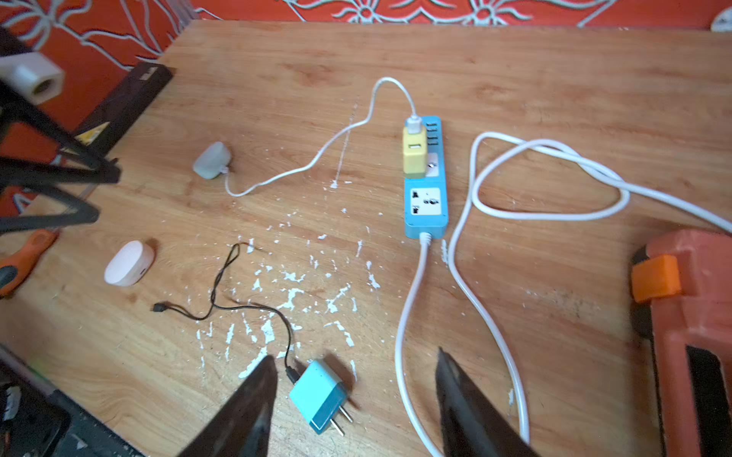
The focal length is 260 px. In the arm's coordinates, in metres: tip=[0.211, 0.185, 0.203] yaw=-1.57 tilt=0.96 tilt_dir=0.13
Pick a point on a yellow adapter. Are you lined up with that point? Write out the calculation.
Yellow adapter: at (415, 140)
Where the gripper would land if lowered vertically: (393, 368)
Error right in the image ≈ 0.040 m
Error up in the image ≈ 0.209 m
Image right, in the arm's axes = (cos(yaw), sin(yaw)) = (cos(-1.57), sin(-1.57)) = (0.001, -1.000)
Image up, in the arm's axes = (-sin(yaw), cos(yaw)) = (1.000, 0.001)
Move = error right * image right + error up * image up = 0.040 * (0.001, -1.000) + 0.209 * (1.000, 0.001) = (0.209, -0.040) m
New position = tip + move = (0.211, 0.185) + (0.209, -0.040) = (0.420, 0.145) m
Distance to move = sqrt(0.209^2 + (-0.040)^2) = 0.213 m
Lined up (within 0.02 m)? 0.213 >= 0.02, so no
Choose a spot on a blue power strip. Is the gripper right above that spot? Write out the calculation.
Blue power strip: at (425, 192)
Where the gripper would land if lowered vertically: (393, 368)
Error right in the image ≈ 0.049 m
Error up in the image ≈ 0.175 m
Image right, in the arm's axes = (cos(yaw), sin(yaw)) = (cos(-1.57), sin(-1.57)) = (0.001, -1.000)
Image up, in the arm's axes = (-sin(yaw), cos(yaw)) = (1.000, 0.001)
Move = error right * image right + error up * image up = 0.049 * (0.001, -1.000) + 0.175 * (1.000, 0.001) = (0.175, -0.049) m
New position = tip + move = (0.211, 0.185) + (0.175, -0.049) = (0.386, 0.136) m
Distance to move = sqrt(0.175^2 + (-0.049)^2) = 0.182 m
Lined up (within 0.02 m)? 0.182 >= 0.02, so no
